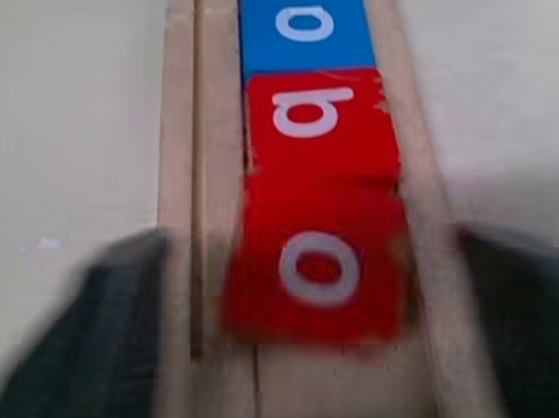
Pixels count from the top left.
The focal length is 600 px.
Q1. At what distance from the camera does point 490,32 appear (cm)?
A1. 16.0 centimeters.

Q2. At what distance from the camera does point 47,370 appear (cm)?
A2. 6.6 centimeters.

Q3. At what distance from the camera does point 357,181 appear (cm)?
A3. 11.7 centimeters.

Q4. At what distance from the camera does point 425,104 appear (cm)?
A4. 14.5 centimeters.

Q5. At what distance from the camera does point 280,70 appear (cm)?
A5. 13.5 centimeters.

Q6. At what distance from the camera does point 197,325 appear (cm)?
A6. 10.7 centimeters.

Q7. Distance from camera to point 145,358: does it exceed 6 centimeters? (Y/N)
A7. Y.

